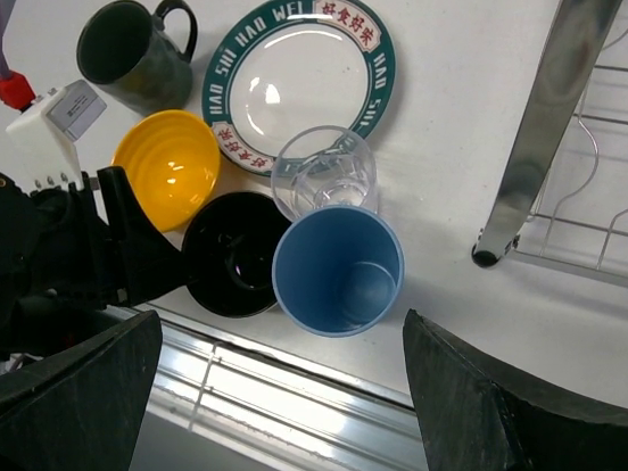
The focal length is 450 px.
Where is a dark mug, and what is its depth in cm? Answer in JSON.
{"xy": [121, 31], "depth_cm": 46.1}
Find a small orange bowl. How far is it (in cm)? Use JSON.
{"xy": [168, 156], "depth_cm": 47.2}
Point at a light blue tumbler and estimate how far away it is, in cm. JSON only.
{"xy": [338, 267], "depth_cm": 39.5}
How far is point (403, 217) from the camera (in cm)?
41.0
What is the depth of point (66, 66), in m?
0.572
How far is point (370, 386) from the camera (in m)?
0.396
